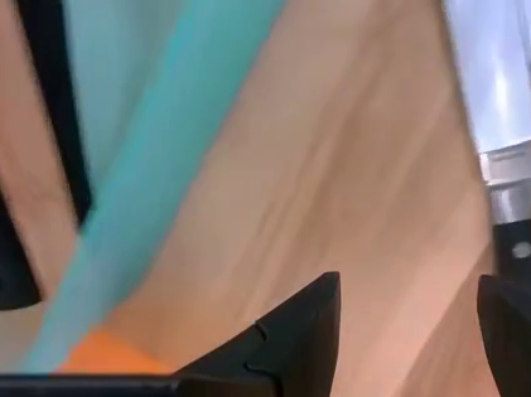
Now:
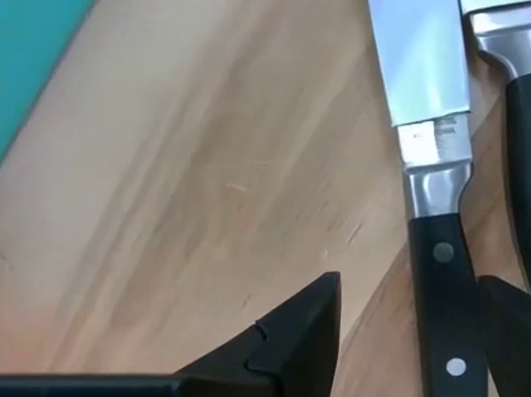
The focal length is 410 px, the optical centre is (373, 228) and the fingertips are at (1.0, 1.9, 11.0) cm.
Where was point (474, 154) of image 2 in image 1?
out of view
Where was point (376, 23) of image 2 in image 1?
[463, 75]
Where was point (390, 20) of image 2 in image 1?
[474, 72]
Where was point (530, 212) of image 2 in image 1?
out of view
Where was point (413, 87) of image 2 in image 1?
[493, 123]
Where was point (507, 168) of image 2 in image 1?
out of view
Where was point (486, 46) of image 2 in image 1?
out of view
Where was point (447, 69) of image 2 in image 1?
[519, 107]
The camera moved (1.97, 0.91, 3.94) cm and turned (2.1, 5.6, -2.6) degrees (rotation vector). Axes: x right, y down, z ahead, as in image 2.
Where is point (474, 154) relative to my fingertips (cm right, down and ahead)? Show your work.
Same point in image 1: out of view, so can't triangulate
Depth ≈ 13.2 cm
Right of the camera = (x - centre x) × depth / focal length = (474 - 373) × 13.2 / 410 = 3.3 cm
Down from the camera = (y - centre y) × depth / focal length = (154 - 228) × 13.2 / 410 = -2.4 cm
From the fingertips = (right, down, depth) - fingertips = (3.3, -2.4, 13.2) - (1.0, 1.9, 11.0) = (2.3, -4.3, 2.2) cm
Is that point where the fingertips would close? no
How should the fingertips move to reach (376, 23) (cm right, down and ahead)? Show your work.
Same point in image 1: (463, 75)
Lens distortion: small
Without the rotation = (463, 75) rotated by (-2.1, -5.6, 2.6) degrees = (427, 98)
Shift in y = 98 - 23 = 75 px
Pixels from centre = 98 - 228 = -130 px
Depth = (focal length × move down - pixels from centre × move ahead) / shift = (410 × 0.91 - (-130) × 3.94) / 75 = (373.1 - (-512.2)) / 75 = 885.3 / 75 = 11.8 cm
Right of the camera = (x - centre x) × depth / focal length = (376 - 373) × 11.8 / 410 = 0.1 cm
Down from the camera = (y - centre y) × depth / focal length = (23 - 228) × 11.8 / 410 = -5.9 cm
From the fingertips = (right, down, depth) - fingertips = (0.1, -5.9, 11.8) - (1.0, 1.9, 11.0) = (-0.9, -7.8, 0.8) cm
Is that point where the fingertips would close? no
